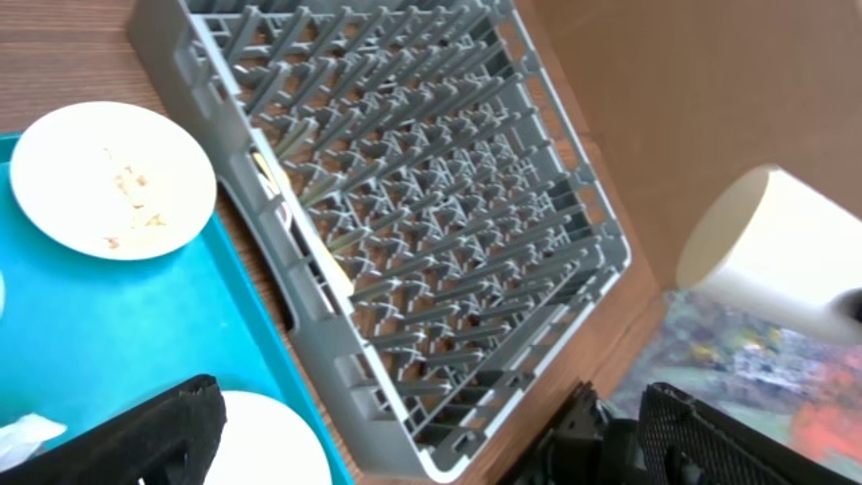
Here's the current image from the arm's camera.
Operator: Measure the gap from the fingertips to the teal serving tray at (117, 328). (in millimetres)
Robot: Around 328 millimetres.
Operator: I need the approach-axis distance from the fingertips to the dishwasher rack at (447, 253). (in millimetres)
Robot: Around 412 millimetres.
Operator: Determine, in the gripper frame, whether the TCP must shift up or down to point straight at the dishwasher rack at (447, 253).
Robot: Down.
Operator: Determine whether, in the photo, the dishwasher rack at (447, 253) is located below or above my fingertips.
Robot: Above.
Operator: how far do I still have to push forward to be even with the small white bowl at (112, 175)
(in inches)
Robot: Around 10.1 inches.
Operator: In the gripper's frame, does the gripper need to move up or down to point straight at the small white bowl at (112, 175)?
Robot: Down.
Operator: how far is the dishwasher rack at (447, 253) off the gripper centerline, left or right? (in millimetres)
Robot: 19 millimetres to the right.
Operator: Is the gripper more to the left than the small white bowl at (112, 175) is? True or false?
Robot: False.
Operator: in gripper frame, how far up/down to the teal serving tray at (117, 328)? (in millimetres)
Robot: 126 millimetres down.
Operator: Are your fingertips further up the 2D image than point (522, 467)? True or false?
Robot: True.
